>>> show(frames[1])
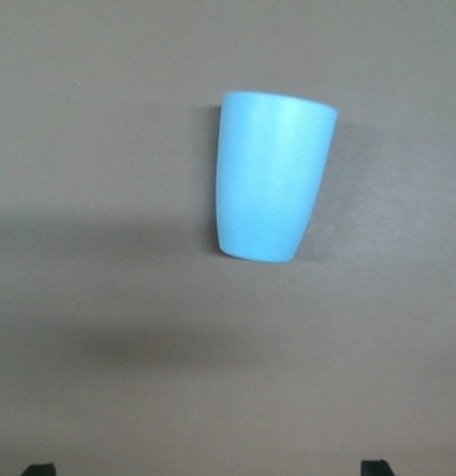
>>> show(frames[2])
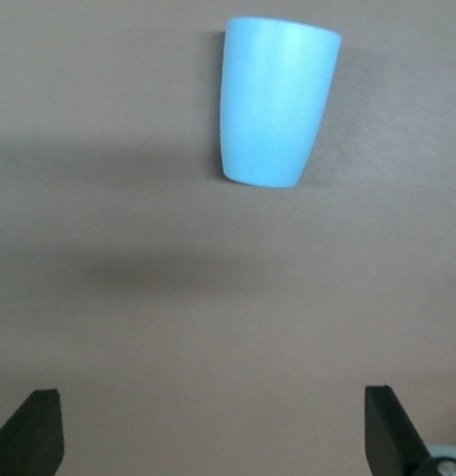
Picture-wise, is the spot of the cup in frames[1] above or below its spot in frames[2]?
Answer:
below
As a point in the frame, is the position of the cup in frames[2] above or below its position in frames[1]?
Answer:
above
